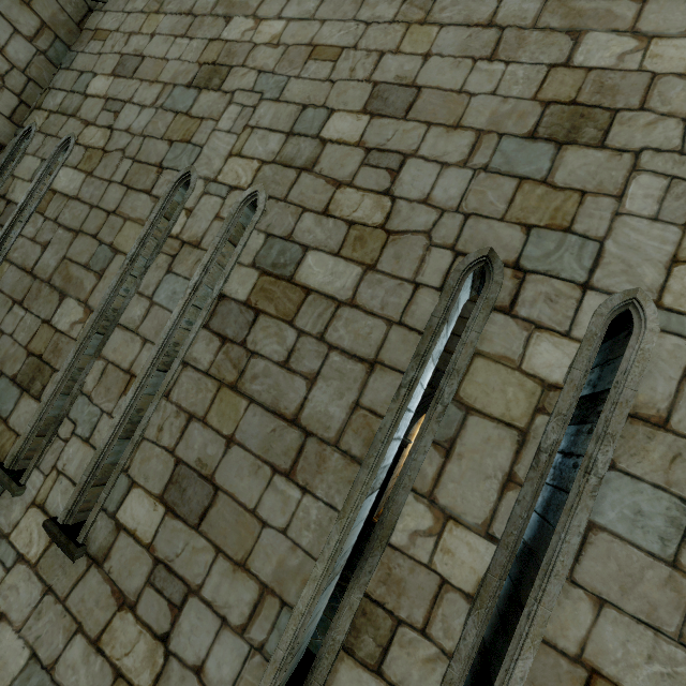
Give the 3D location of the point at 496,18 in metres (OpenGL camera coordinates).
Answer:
(1.39, 2.93, -3.10)

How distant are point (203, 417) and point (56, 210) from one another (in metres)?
3.52

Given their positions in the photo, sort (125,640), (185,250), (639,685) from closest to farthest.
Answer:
(639,685)
(125,640)
(185,250)

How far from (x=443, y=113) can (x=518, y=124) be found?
2.09ft

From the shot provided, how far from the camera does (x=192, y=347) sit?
3143 mm

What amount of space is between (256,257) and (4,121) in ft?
16.3

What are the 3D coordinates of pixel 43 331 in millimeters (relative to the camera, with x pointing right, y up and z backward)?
(-3289, 124, -3766)

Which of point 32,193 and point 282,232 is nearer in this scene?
point 282,232

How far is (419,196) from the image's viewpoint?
2.87 metres

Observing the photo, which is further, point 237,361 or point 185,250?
point 185,250

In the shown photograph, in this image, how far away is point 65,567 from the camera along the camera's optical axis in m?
2.90

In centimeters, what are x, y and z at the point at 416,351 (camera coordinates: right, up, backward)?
(54, -6, -253)

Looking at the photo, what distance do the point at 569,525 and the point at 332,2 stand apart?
17.5ft

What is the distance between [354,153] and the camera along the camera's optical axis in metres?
3.17

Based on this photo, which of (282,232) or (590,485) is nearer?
(590,485)

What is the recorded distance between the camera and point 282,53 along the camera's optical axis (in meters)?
3.81

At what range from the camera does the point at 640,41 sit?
2.66 m

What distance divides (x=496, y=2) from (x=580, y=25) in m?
0.81

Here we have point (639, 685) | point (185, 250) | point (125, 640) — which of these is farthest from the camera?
point (185, 250)

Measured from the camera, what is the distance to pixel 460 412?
92.7 inches

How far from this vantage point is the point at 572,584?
6.45 feet

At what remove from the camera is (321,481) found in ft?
8.23

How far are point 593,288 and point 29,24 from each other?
25.1ft
